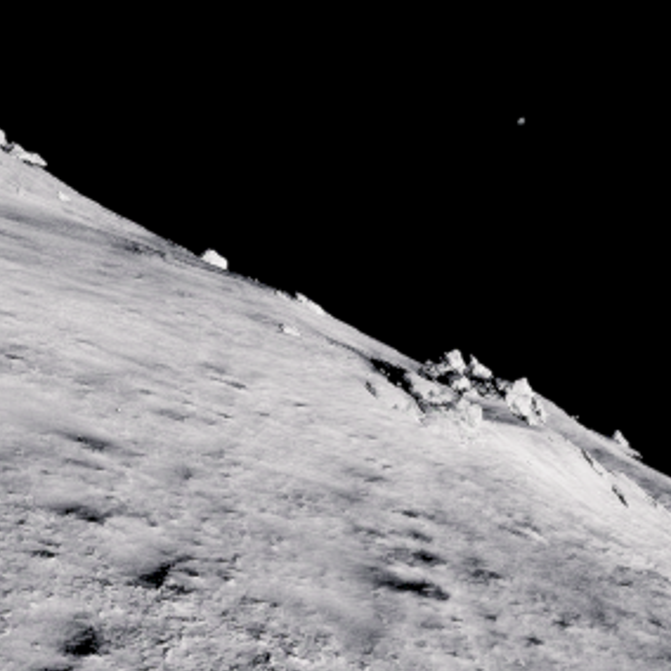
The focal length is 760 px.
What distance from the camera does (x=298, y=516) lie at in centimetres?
993

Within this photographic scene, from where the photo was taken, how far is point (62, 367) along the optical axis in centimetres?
1100

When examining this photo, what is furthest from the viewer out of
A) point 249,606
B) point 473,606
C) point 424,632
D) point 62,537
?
point 473,606

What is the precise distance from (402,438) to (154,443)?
737 cm

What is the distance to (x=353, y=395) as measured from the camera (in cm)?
1730

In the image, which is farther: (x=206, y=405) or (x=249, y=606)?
(x=206, y=405)

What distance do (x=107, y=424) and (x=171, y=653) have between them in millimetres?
4585

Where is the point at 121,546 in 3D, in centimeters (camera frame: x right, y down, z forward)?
(-193, 186, 691)

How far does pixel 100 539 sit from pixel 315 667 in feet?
7.07

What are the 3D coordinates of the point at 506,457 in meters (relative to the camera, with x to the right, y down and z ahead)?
(4.14, 2.89, 19.01)

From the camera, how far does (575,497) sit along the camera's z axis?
2047cm

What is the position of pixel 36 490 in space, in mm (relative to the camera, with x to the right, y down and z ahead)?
(-2826, 1431, 7184)

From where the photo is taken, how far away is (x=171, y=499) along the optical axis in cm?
847

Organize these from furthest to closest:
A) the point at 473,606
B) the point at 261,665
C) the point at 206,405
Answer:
the point at 206,405
the point at 473,606
the point at 261,665

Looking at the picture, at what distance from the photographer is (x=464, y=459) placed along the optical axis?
17.1 metres

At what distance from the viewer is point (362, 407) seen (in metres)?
16.8

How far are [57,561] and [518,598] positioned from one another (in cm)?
697

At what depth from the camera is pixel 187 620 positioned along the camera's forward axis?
6280 millimetres

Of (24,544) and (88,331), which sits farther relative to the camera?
(88,331)

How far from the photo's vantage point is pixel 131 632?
5747 millimetres

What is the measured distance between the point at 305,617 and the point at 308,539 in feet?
6.47

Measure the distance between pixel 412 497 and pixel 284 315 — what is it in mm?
9877

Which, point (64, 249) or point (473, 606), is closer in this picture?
point (473, 606)
